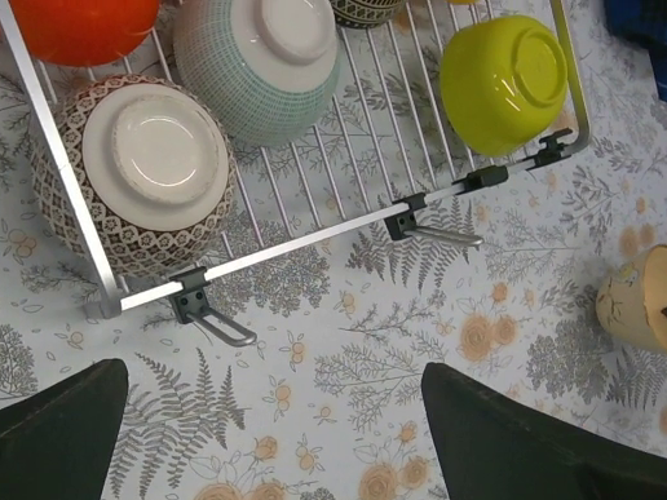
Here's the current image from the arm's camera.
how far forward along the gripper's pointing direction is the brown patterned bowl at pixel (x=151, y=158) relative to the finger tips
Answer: About 12.8 cm.
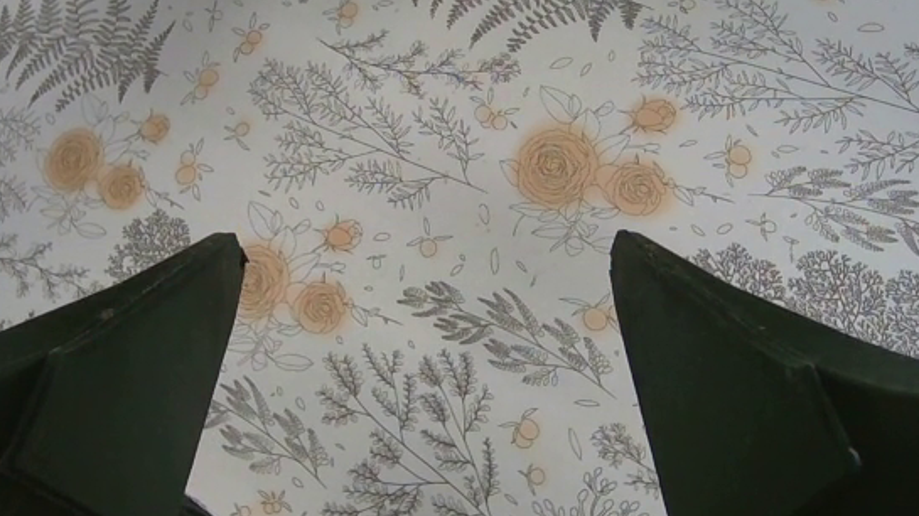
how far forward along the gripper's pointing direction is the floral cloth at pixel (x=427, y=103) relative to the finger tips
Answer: About 17.7 cm.
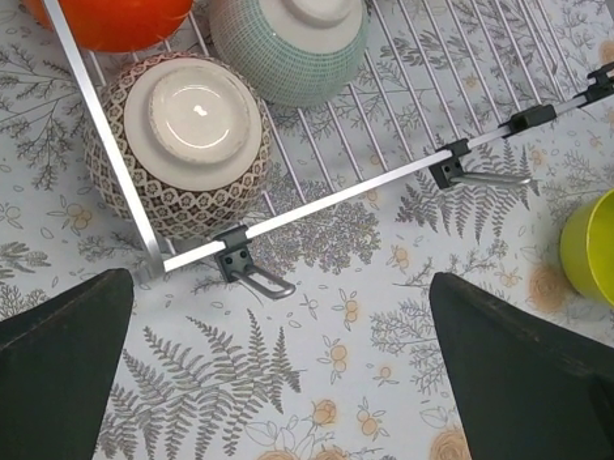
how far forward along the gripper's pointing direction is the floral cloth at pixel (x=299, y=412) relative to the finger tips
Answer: About 4.9 cm.
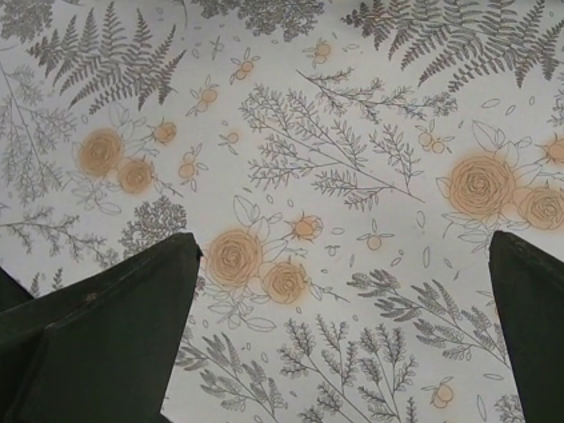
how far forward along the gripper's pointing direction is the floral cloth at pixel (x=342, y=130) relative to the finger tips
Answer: About 18.0 cm.
